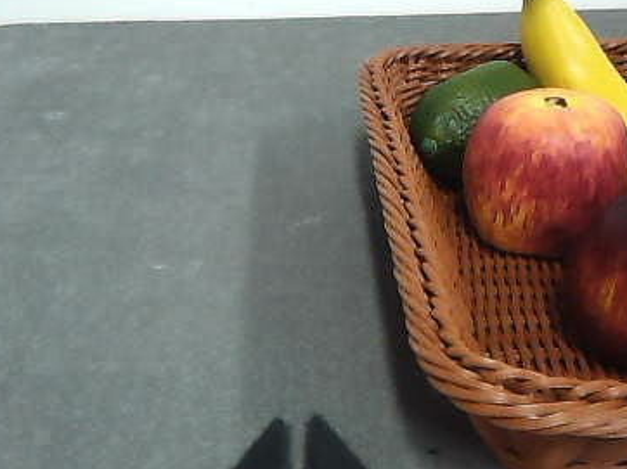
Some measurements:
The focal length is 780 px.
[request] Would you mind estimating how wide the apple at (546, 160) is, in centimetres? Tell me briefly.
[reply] Close to 6.5 cm.
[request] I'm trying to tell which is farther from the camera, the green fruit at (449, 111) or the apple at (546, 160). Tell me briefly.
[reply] The green fruit is the farther one.
